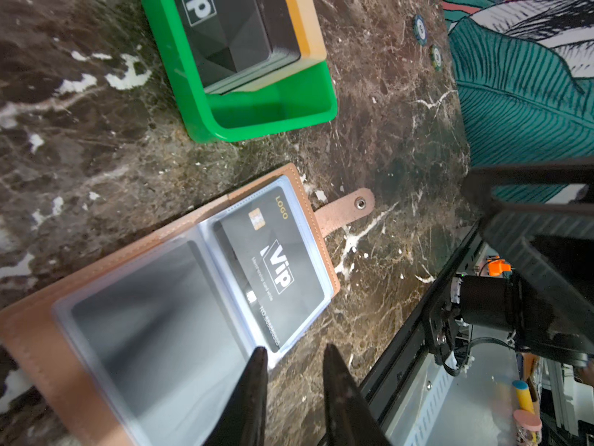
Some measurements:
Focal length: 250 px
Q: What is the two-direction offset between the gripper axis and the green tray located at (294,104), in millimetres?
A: Right by 3 millimetres, up by 74 millimetres
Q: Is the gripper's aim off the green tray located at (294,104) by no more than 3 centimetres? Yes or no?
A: No
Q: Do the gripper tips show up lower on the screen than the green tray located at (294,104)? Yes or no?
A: Yes
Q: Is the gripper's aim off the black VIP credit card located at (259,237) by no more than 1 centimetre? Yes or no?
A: No
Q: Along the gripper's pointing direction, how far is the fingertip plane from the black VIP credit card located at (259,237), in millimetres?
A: 71 millimetres
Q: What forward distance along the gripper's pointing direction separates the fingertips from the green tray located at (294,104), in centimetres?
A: 13.1 centimetres
